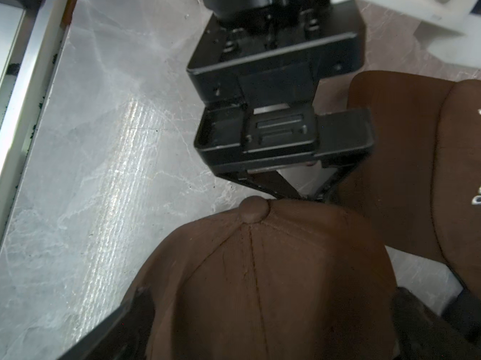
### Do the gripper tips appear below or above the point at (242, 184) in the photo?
Below.

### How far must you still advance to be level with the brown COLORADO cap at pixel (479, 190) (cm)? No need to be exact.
9 cm.

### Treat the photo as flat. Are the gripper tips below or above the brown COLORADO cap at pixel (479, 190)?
Below.

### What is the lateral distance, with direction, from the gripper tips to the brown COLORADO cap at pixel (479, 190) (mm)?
153 mm to the right.

